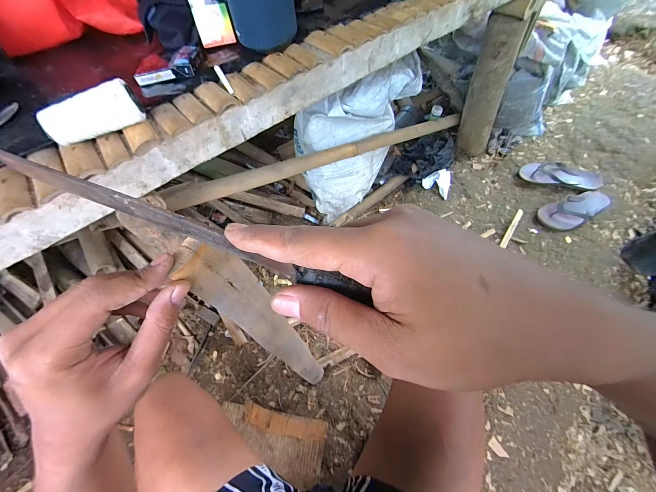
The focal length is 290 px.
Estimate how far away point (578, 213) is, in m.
0.993
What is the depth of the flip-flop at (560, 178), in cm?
111.1
